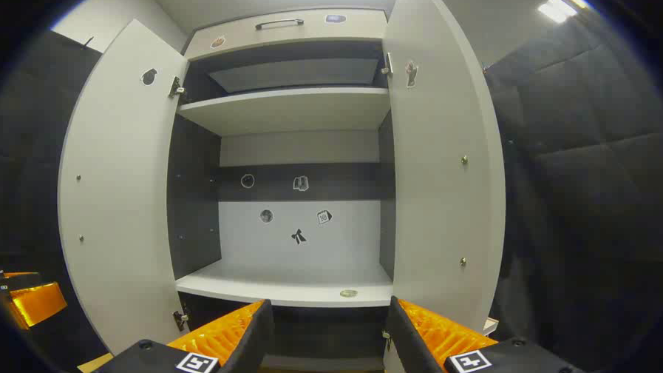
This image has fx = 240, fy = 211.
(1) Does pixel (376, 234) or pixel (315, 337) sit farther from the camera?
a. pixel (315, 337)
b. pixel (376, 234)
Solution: b.
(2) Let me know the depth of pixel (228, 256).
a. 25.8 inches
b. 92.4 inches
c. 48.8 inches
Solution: a.
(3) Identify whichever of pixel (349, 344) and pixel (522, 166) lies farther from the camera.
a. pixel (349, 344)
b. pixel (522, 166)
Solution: b.
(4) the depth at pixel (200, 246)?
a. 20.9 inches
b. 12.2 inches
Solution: a.
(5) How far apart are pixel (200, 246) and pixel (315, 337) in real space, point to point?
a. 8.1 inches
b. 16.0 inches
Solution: b.
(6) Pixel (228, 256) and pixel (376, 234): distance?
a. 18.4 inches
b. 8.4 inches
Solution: a.
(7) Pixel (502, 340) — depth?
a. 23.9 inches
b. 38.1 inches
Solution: a.
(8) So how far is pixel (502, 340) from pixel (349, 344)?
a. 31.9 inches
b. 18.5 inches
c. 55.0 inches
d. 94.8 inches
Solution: a.
